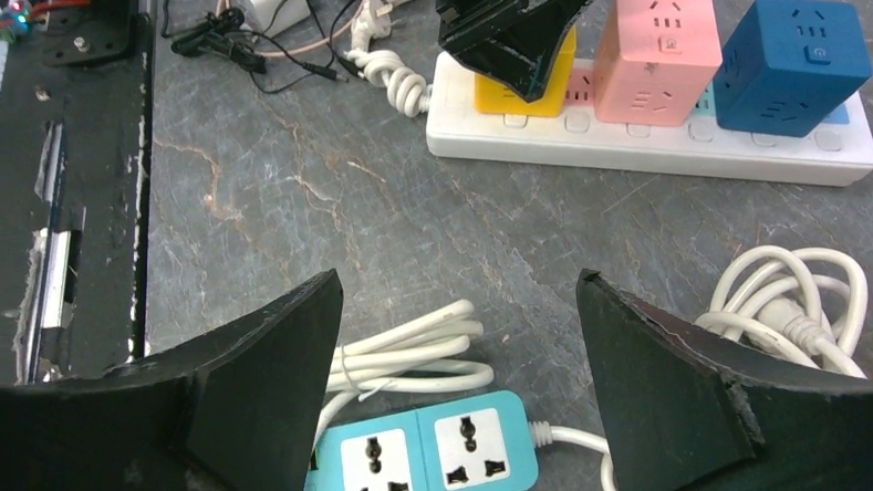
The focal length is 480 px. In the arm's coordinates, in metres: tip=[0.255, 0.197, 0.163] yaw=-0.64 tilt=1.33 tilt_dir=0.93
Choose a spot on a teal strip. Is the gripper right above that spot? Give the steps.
Teal strip: at (428, 451)
Spot straight below the gripper: (461, 351)
Offset right in the image: about -0.017 m
Offset up in the image: about -0.049 m
Image right, in the arm's axes = (cos(yaw), sin(yaw)) = (cos(-0.64), sin(-0.64)) = (0.802, -0.597)
Image up, in the arm's axes = (-sin(yaw), cos(yaw)) = (0.597, 0.802)
Move = offset right * image right + offset up * image up = -0.017 * (0.802, -0.597) + (-0.049) * (0.597, 0.802) = (-0.043, -0.029) m
Target = tip + move = (0.255, 0.197) + (-0.043, -0.029) = (0.212, 0.168) m
Length of the move = sqrt((-0.043)^2 + (-0.029)^2) = 0.052 m
Lined up (within 0.02 m)? 0.052 >= 0.02, so no
